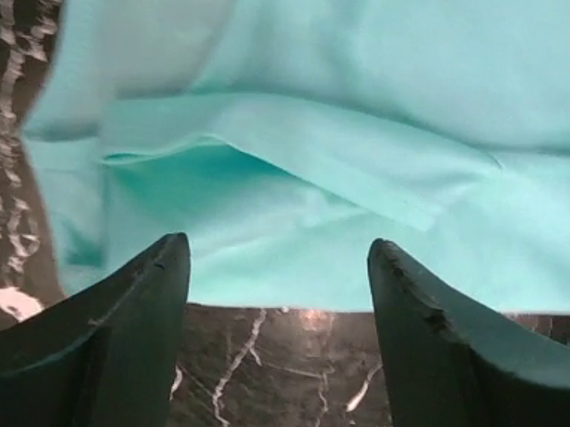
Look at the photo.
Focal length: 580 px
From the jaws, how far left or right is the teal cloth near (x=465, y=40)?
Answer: 82 millimeters right.
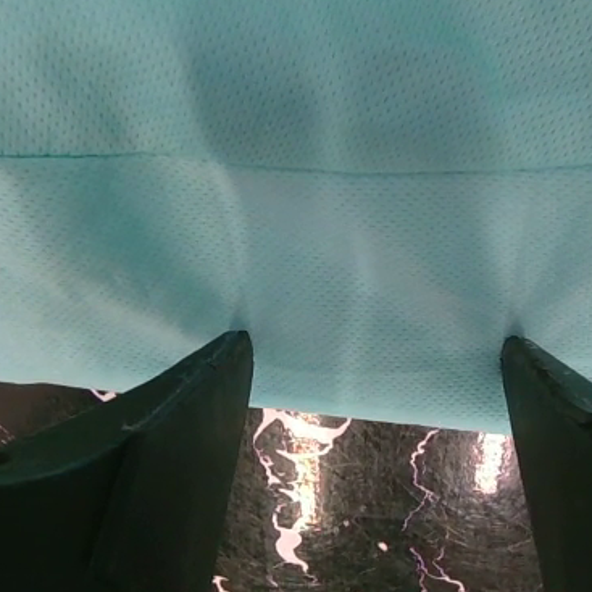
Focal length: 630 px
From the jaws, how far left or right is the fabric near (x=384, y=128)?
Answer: 2 millimeters right.
